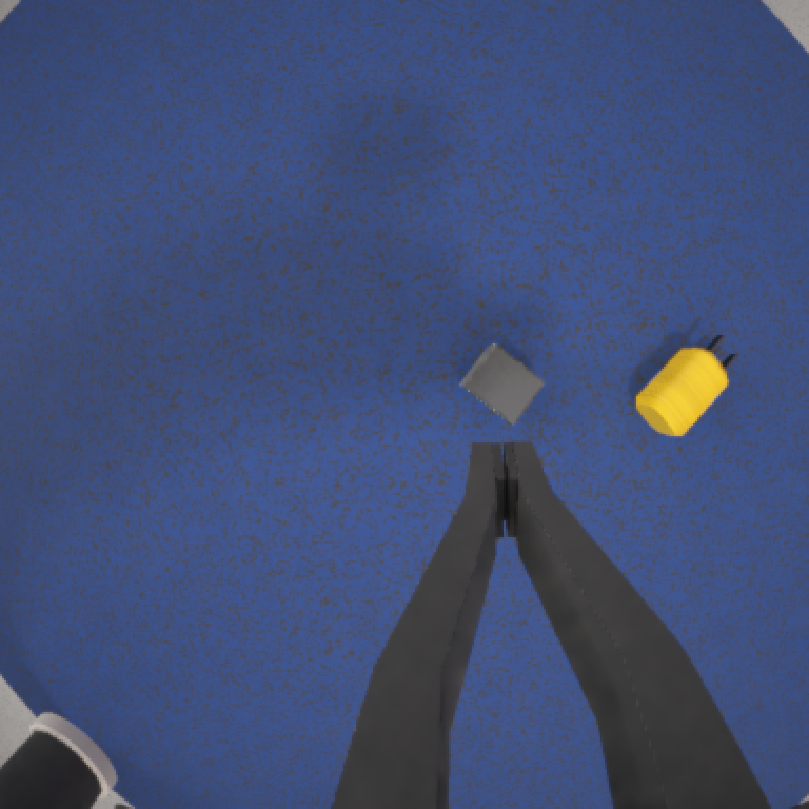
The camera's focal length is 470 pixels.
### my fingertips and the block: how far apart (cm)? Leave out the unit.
7.8

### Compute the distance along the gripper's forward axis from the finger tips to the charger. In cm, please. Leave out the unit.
7.8

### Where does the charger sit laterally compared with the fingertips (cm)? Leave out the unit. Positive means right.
9.3

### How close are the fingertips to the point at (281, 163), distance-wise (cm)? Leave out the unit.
19.7

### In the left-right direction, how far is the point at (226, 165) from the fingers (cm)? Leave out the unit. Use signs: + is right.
-13.9

